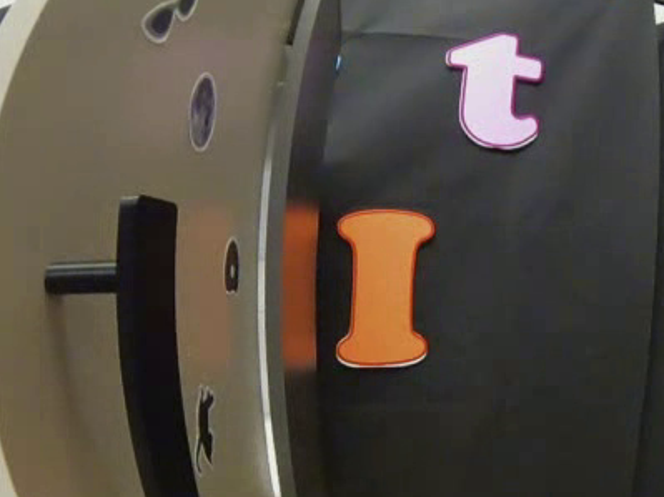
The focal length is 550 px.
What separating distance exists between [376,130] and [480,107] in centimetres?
20.1

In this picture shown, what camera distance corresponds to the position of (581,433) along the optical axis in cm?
86.8

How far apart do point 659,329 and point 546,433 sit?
327mm

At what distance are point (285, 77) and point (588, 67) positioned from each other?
0.765 meters

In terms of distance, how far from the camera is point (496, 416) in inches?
34.83

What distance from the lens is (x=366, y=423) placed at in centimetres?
89.1

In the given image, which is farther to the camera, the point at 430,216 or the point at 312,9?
the point at 430,216

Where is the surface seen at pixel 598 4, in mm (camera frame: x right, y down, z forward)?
(512, -662, 975)

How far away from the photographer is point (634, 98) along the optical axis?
0.938 meters

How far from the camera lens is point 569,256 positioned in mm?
908

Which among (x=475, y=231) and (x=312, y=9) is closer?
(x=312, y=9)

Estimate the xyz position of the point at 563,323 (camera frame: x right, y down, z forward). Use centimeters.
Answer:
(42.3, 15.1, 89.5)

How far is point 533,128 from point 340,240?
1.415 feet

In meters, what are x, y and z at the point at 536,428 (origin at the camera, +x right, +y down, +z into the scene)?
(0.373, 0.380, 0.878)

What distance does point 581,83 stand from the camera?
93.7cm

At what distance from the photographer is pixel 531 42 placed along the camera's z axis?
3.150 feet

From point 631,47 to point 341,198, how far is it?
0.724 m

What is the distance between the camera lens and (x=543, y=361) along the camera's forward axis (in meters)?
0.891

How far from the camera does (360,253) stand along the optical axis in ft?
3.003

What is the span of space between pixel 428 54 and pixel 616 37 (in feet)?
1.394
